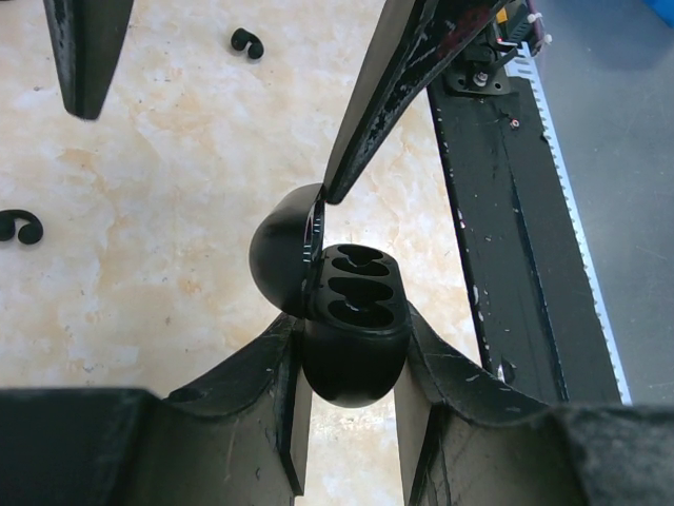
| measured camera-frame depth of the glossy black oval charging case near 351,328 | 92 mm |
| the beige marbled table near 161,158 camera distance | 321 mm |
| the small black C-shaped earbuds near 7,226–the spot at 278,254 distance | 253 mm |
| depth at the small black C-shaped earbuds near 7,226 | 272 mm |
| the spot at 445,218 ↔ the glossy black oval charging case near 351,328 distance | 299 mm |
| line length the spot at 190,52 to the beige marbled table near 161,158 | 96 mm |
